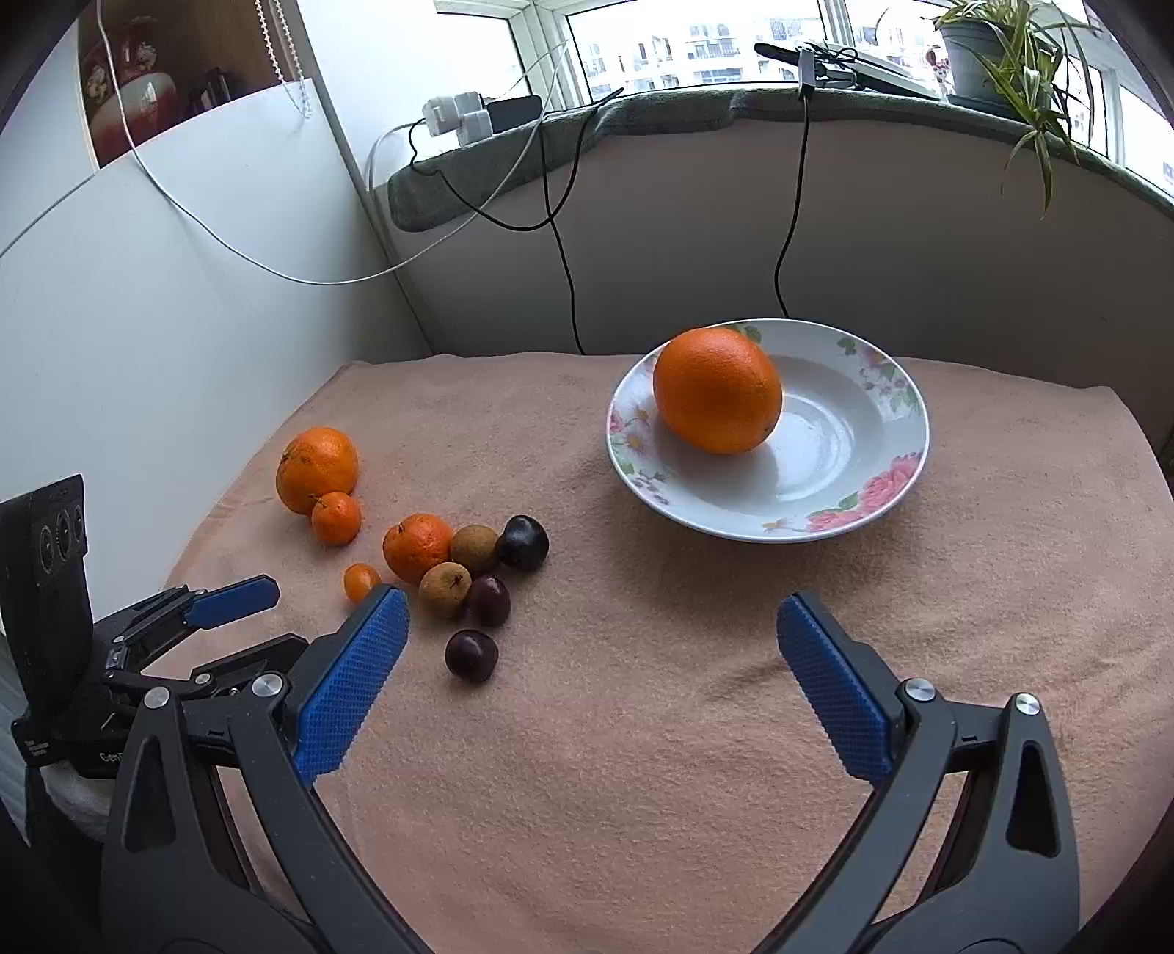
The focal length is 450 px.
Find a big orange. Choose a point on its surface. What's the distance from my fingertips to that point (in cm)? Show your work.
Where the fingertips would meet: at (593, 587), depth: about 12.9 cm
Big orange: at (715, 385), depth: about 20.1 cm
Ahead = object depth - fingertip depth = 20.1 - 12.9 = 7.2 cm
Right of the fingertips: about 5.7 cm
Down from the fingertips: about -7.2 cm
Total distance = sqrt(ahead^2 + right^2 + down^2) = sqrt(7.2^2 + 5.7^2 + (-7.2)^2) = 11.7 cm
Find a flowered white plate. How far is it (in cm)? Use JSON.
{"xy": [845, 452], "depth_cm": 21.8}
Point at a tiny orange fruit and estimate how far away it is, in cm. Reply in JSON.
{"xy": [336, 518], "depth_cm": 26.9}
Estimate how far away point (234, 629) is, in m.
0.238
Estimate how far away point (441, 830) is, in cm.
13.5
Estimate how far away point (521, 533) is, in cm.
22.2
